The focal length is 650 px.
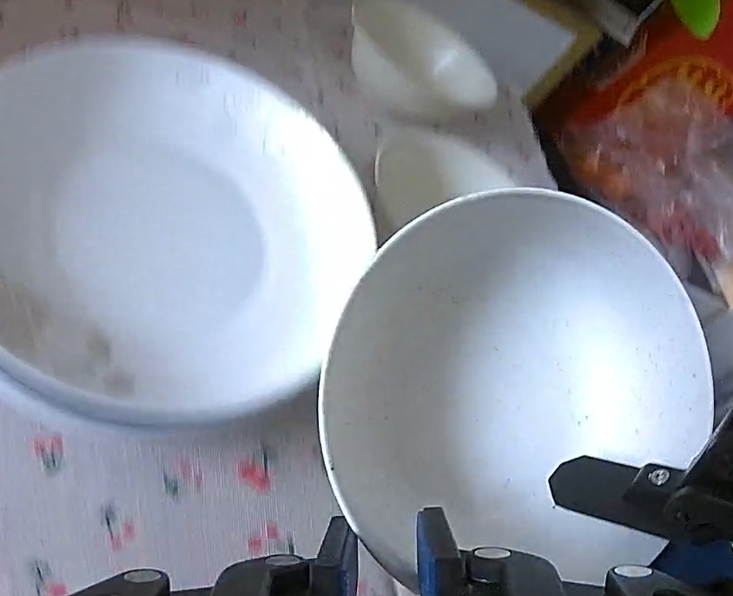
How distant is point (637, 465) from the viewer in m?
0.17

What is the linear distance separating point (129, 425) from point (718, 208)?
2.239 ft

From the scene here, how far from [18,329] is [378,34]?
334 millimetres

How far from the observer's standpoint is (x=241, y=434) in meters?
0.23

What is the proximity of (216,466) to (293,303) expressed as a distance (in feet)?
0.22

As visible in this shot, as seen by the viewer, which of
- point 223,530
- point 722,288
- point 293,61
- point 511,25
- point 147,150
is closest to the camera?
point 223,530

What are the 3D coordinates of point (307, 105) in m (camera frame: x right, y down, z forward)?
(-0.035, -0.116, 0.375)

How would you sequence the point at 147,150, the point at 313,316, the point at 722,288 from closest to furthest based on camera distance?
1. the point at 313,316
2. the point at 147,150
3. the point at 722,288

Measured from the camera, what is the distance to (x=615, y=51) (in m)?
0.69

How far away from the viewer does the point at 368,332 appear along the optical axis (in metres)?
0.17

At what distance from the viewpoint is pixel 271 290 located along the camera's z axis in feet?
0.81

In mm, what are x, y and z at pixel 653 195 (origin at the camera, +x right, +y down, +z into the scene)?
(325, -124, 684)

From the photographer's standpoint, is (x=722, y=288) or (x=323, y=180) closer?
(x=323, y=180)

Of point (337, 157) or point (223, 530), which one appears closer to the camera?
point (223, 530)

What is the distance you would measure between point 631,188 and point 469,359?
593 millimetres

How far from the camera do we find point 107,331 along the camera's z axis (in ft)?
0.67

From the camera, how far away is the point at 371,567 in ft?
0.74

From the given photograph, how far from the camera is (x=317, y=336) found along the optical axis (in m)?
0.22

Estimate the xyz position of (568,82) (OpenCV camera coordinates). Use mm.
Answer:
(252, -279, 765)

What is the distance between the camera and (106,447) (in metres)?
0.20

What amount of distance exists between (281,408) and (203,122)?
129mm

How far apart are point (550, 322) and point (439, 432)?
4.5cm

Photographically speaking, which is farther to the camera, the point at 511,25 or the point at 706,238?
the point at 706,238
